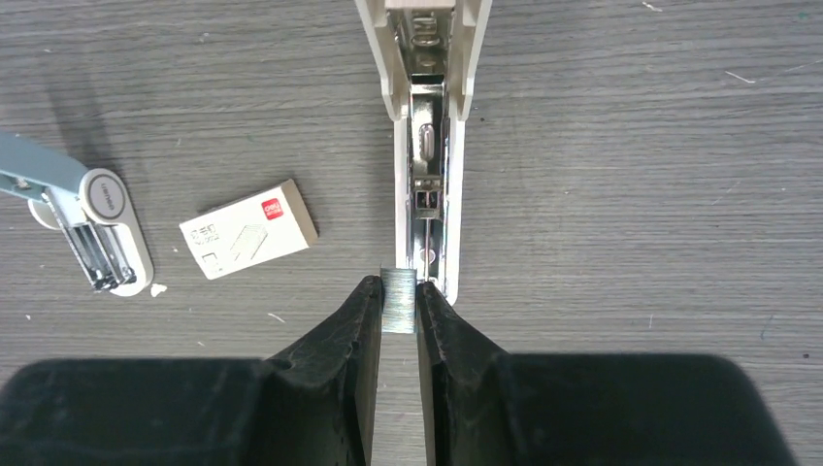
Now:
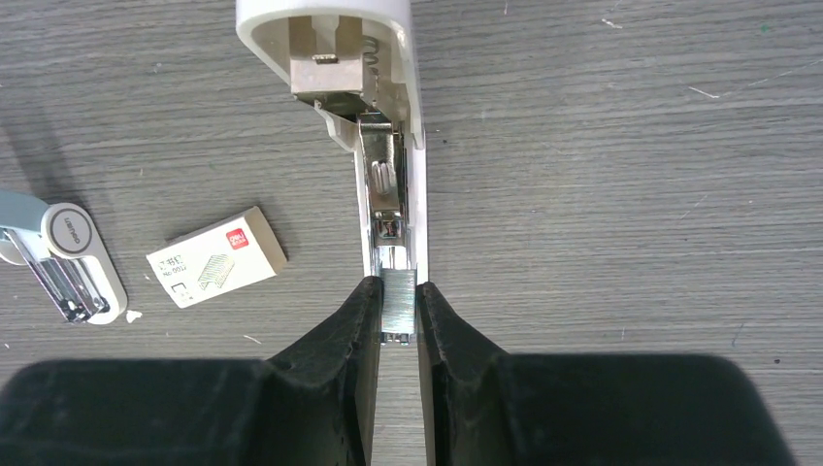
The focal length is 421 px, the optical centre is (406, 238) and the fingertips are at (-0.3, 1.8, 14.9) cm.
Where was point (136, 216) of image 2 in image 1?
[170, 186]
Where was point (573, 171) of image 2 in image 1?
[607, 153]
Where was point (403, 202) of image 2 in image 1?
[443, 172]
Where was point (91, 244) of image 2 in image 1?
[124, 212]
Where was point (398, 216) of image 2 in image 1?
[438, 187]
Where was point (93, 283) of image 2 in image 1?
[122, 253]
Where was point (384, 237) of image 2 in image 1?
[422, 208]
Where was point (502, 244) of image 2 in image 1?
[533, 225]
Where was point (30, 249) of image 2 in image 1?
[65, 213]
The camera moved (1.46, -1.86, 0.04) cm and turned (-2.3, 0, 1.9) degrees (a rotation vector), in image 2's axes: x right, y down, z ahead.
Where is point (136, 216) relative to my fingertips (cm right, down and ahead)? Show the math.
Same point in image 1: (170, 186)
Lens distortion: small
Corrected for the turn = (170, 186) rotated by (2.3, 0, -1.9) degrees = (167, 177)
Parallax in y = 177 - 216 = -39 px
Pixels from centre = 177 - 238 = -61 px
Depth = (focal length × move down - pixels from centre × move ahead) / parallax = (421 × (-1.86) - (-61) × 0.04) / (-39) = (-783.06 - (-2.44)) / (-39) = -780.62 / (-39) = 20.0 cm
Right of the camera ≈ -13.0 cm
Down from the camera ≈ -1.1 cm
Offset = (right, down, depth) - fingertips = (-13.0, -1.1, 20.0) - (-0.3, 1.8, 14.9) = (-12.7, -2.9, 5.1) cm
Would the fingertips close on that exact spot? no
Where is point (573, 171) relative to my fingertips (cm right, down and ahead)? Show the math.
Same point in image 1: (607, 153)
Lens distortion: small
Corrected for the turn = (607, 153) rotated by (2.3, 0, -1.9) degrees = (606, 129)
Parallax in y = 129 - 171 = -42 px
Pixels from centre = 129 - 238 = -109 px
Depth = (focal length × move down - pixels from centre × move ahead) / parallax = (421 × (-1.86) - (-109) × 0.04) / (-42) = (-783.06 - (-4.36)) / (-42) = -778.7 / (-42) = 18.5 cm
Right of the camera = (x - centre x) × depth / focal length = (573 - 406) × 18.5 / 421 = 7.3 cm
Down from the camera = (y - centre y) × depth / focal length = (171 - 238) × 18.5 / 421 = -2.9 cm
Offset = (right, down, depth) - fingertips = (7.3, -2.9, 18.5) - (-0.3, 1.8, 14.9) = (7.6, -4.7, 3.6) cm
Would the fingertips close on that exact spot? no
